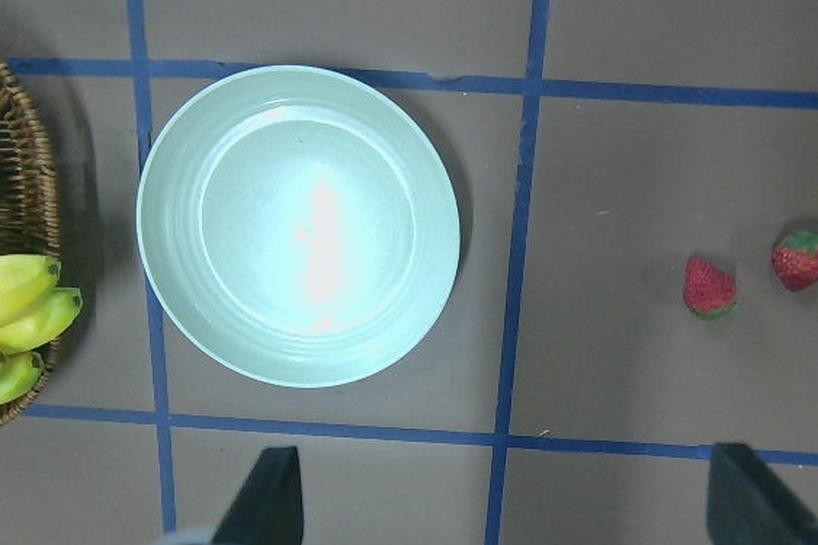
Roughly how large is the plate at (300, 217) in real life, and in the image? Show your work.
True span ≈ 19.4 cm
Opposite edges: (137, 226), (458, 226)
Apparent span = 458 − 137 = 321 px
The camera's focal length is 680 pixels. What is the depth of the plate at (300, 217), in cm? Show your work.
Distance from the camera = focal length × true span / apparent span = 680 × 19.4 / 321 = 41.1 cm
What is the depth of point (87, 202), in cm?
43.4
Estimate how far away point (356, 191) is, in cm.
42.1
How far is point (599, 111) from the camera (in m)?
0.409
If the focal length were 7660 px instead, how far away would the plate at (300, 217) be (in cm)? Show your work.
Distance from the camera = focal length × true span / apparent span = 7660 × 19.4 / 321 = 462.9 cm
